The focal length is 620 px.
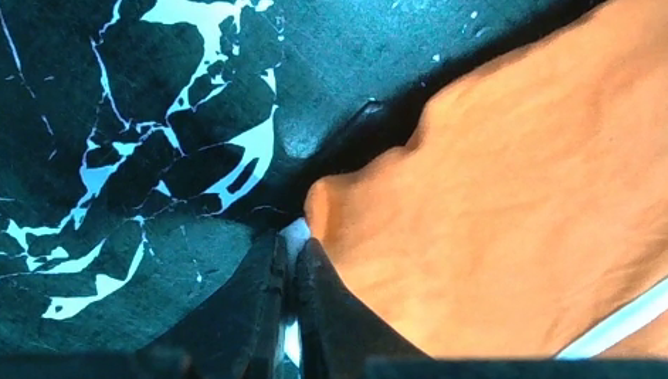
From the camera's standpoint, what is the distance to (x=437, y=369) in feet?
0.112

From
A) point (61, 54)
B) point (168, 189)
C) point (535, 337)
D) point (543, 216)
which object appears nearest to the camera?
point (61, 54)

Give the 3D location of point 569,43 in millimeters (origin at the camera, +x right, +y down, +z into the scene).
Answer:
(55, -34, 146)

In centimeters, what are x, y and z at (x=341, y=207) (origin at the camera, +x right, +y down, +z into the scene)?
(0.1, 0.4, 15.2)

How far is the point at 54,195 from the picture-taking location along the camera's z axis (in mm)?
138

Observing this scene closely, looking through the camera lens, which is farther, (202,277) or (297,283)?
(202,277)

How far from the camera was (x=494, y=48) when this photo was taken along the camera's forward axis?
14.7 centimetres

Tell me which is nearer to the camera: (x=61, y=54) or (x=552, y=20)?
(x=61, y=54)

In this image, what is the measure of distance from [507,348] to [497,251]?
0.041m

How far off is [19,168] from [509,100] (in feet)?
0.378

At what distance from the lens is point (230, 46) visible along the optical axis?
0.426 ft

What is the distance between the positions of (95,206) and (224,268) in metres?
0.037

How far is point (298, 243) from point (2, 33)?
0.079 metres

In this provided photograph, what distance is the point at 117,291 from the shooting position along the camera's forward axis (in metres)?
0.157

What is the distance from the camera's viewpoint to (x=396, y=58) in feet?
0.464

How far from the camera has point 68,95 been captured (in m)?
0.127

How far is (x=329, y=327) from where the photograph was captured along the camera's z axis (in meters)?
0.090

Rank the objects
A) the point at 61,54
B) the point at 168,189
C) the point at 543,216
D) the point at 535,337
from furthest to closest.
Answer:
the point at 535,337 → the point at 543,216 → the point at 168,189 → the point at 61,54

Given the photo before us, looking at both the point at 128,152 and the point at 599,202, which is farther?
the point at 599,202

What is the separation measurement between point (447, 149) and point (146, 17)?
77 millimetres

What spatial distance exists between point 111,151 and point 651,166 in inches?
5.58

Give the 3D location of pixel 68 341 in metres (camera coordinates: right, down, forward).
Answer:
(-0.071, 0.041, 0.161)

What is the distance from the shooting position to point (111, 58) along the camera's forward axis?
0.125 meters
